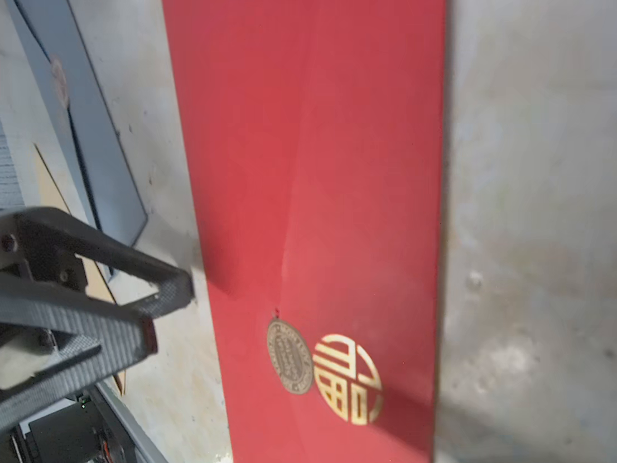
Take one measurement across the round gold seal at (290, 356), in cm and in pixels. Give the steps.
Physical size ≈ 2.4 cm
Opposite edges: (272, 320), (307, 390)
Size in pixels = √((307 - 272)² + (390 - 320)²) = 78 px
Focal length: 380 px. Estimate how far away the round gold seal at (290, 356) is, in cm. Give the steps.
Depth = focal length · physical size / size in pixels = 380 · 2.4 / 78 = 11.7 cm
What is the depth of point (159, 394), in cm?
24.5
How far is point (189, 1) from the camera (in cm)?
11.5
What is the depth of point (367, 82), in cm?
7.8
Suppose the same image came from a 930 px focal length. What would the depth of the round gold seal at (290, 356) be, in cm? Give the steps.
Depth = focal length · physical size / size in pixels = 930 · 2.4 / 78 = 28.6 cm
